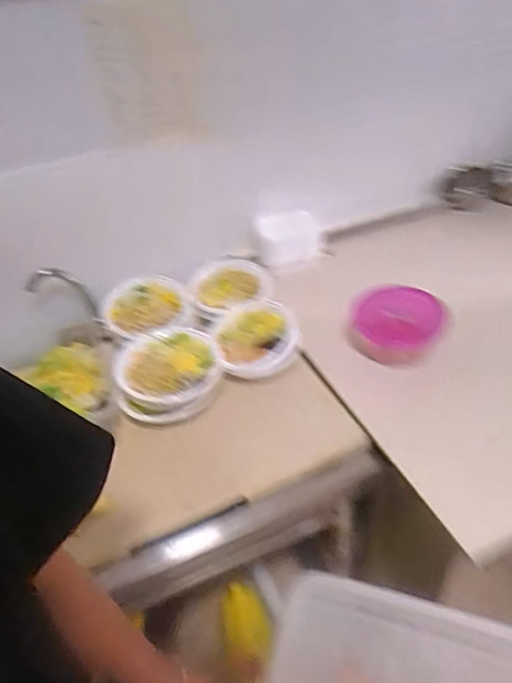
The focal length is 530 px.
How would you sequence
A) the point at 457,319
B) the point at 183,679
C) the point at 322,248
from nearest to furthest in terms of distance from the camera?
the point at 183,679, the point at 457,319, the point at 322,248

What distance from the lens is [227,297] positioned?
1.042 meters

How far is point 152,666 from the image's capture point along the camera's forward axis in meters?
0.523

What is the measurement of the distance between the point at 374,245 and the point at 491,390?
1.303 ft

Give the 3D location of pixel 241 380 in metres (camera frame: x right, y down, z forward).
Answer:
(-0.025, 0.069, 0.928)

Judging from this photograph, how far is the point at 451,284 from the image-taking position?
108.6cm

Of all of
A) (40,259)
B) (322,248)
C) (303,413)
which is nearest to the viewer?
(303,413)

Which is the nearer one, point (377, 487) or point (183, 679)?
point (183, 679)

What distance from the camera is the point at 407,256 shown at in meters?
1.143

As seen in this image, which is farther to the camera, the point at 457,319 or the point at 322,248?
the point at 322,248

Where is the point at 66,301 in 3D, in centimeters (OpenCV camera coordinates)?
(-35.0, -7.4, 97.4)

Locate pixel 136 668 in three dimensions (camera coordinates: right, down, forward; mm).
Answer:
(-113, 308, 496)

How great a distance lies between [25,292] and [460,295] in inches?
33.22

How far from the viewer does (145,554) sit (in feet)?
2.350

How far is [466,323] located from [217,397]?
53.1 cm

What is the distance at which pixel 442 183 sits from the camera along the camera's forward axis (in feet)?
4.323

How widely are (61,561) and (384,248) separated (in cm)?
93.5

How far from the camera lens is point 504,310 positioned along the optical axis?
41.63 inches

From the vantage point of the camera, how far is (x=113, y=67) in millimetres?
904

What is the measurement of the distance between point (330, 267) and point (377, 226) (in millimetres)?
185

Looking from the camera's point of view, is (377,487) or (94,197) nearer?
(377,487)

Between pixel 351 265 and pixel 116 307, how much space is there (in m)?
0.510

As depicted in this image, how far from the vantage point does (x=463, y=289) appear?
1085 mm
